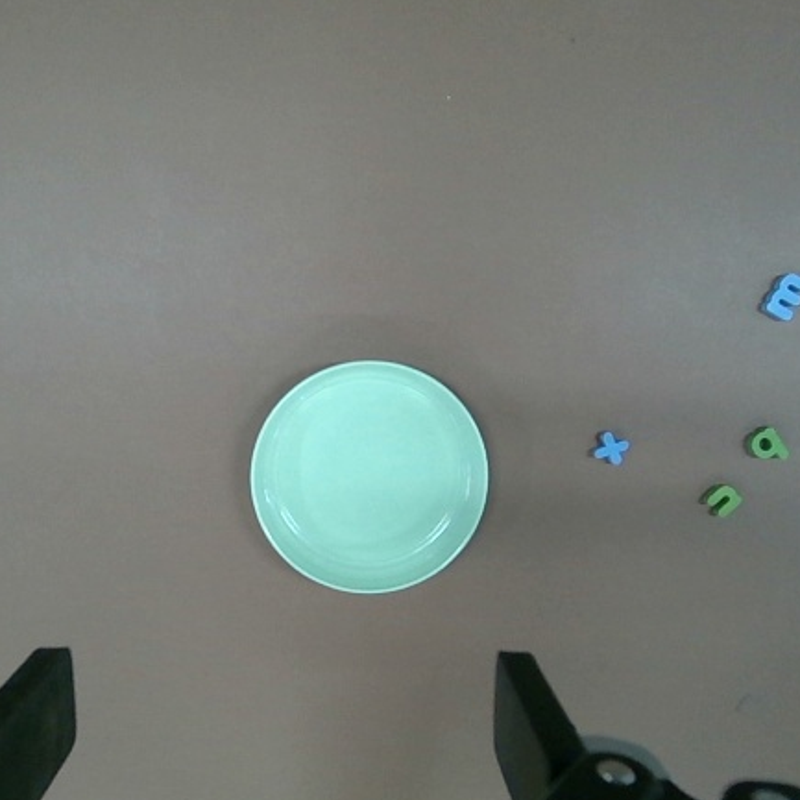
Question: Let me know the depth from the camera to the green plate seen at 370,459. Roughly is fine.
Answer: Maybe 62 cm.

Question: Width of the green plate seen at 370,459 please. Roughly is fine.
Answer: Around 20 cm, I'd say.

